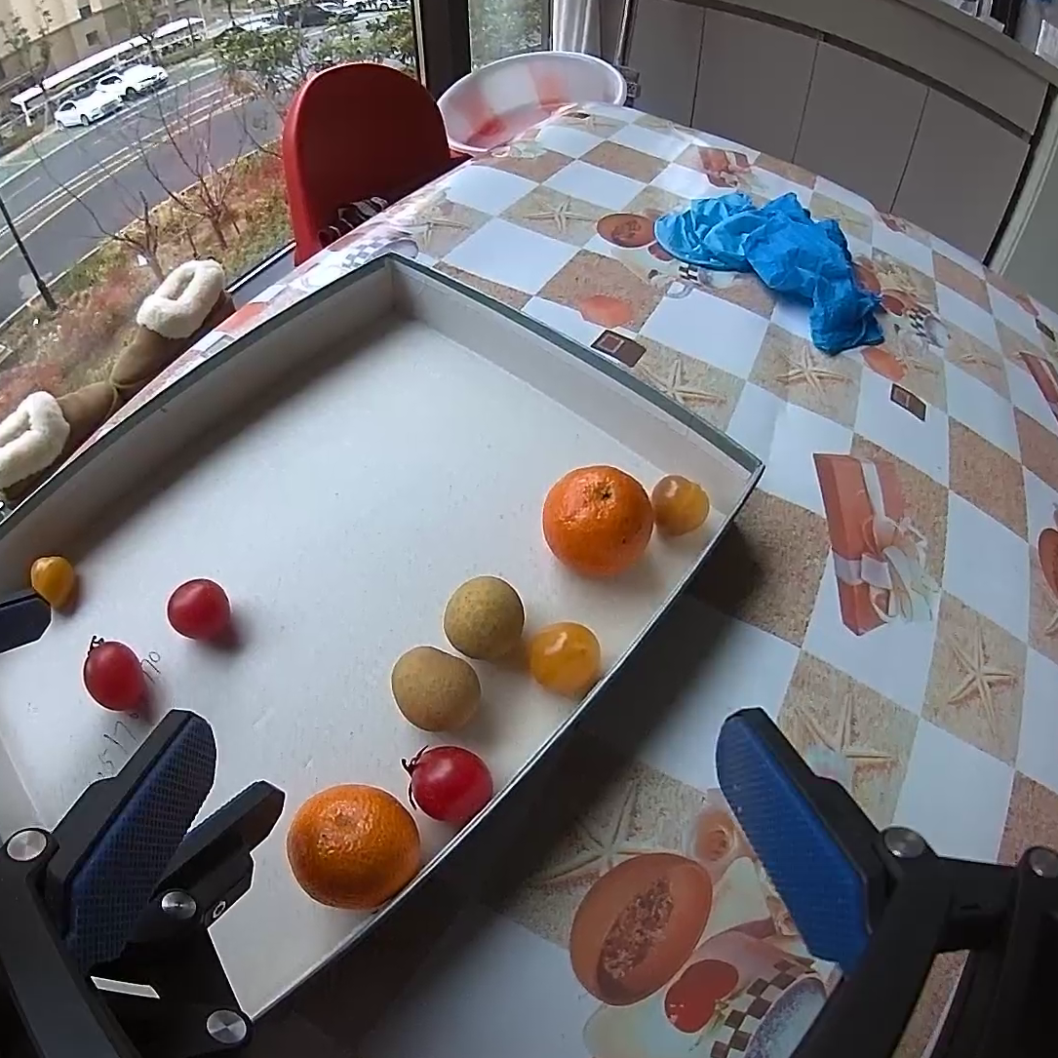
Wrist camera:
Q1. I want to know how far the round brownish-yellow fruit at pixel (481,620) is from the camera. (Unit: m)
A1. The camera is 0.185 m from the round brownish-yellow fruit at pixel (481,620).

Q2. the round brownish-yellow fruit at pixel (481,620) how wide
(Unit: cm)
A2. Just about 2.5 cm.

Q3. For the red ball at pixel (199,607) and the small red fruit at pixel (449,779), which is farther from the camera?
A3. The red ball sits farther back.

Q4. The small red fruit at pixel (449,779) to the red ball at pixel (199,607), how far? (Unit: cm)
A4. Straight line: 10.3 cm.

